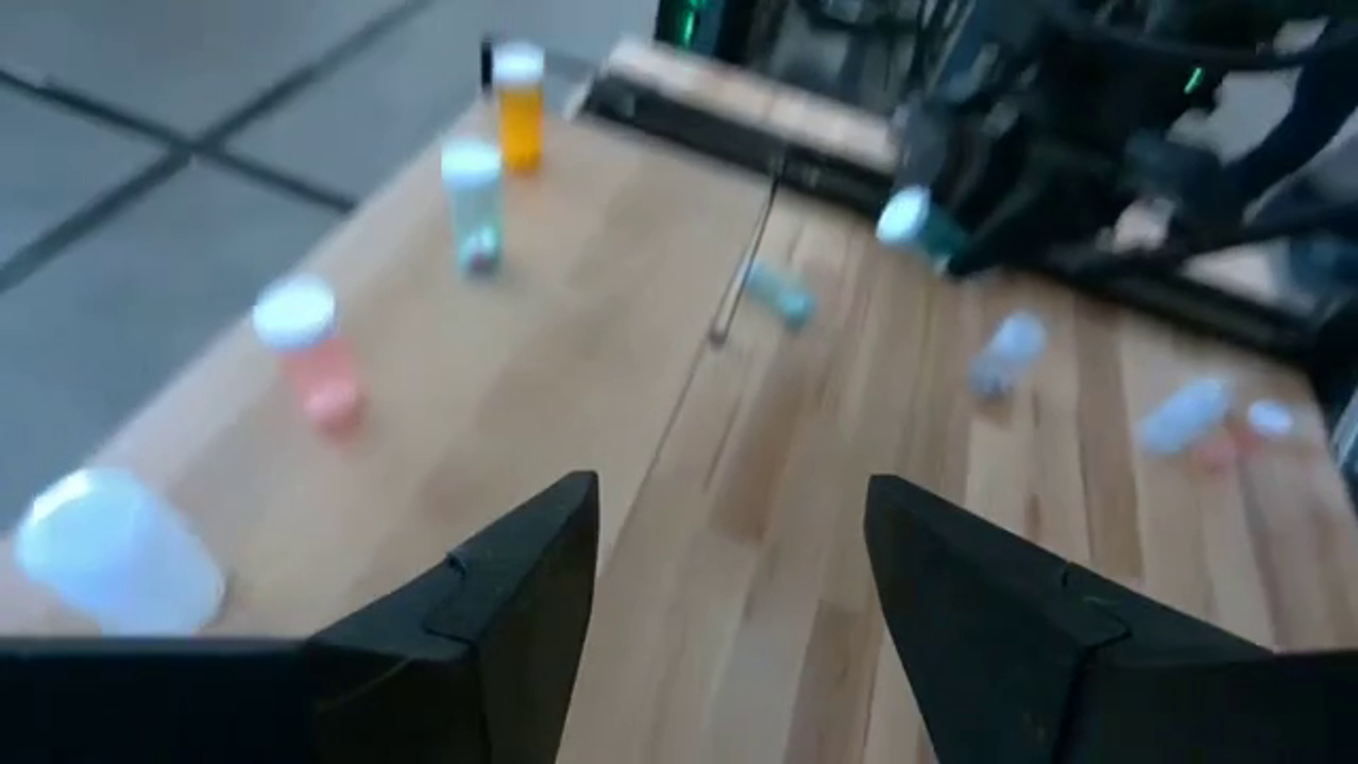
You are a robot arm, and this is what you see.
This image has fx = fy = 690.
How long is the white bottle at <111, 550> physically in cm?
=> 6.2 cm
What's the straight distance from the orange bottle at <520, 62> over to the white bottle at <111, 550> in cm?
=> 28.6 cm
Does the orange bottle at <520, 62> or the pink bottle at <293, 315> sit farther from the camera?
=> the orange bottle
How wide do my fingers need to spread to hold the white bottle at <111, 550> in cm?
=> 3.8 cm
